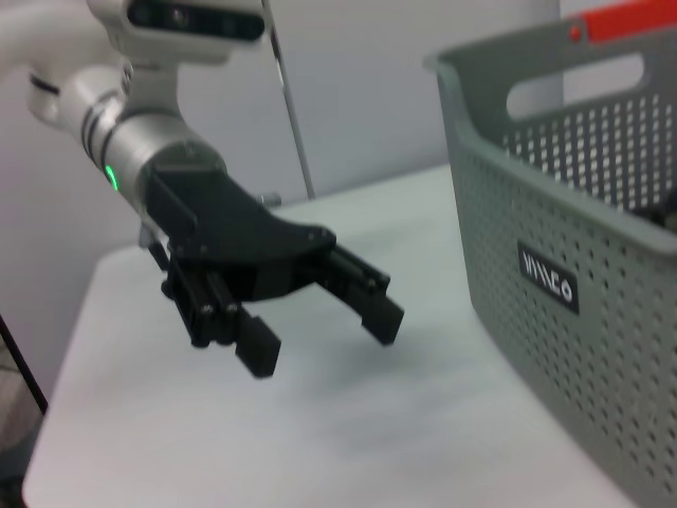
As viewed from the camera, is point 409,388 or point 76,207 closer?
point 409,388

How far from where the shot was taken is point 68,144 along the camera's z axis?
2.248ft

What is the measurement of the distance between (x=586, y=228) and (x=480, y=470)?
0.505 feet

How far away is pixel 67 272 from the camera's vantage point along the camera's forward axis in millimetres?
750

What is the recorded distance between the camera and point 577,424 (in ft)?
1.105

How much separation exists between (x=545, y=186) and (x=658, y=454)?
12.2 centimetres

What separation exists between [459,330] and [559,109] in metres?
0.181

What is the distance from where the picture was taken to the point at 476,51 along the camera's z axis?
44.5cm

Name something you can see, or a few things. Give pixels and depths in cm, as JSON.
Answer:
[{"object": "bin", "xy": [550, 266], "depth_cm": 31.4}]

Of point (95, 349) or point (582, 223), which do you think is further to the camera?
point (95, 349)

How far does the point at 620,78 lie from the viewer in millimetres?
686

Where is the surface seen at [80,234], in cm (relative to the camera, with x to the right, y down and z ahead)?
(-30.0, -2.6, 73.3)

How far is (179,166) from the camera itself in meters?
0.373

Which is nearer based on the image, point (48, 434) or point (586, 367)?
point (586, 367)

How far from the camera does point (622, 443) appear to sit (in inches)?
11.64

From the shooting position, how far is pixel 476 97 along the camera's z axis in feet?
1.498

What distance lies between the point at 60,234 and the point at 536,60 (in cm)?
54.2

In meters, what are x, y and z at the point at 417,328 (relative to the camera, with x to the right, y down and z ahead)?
(0.055, 0.054, 0.484)
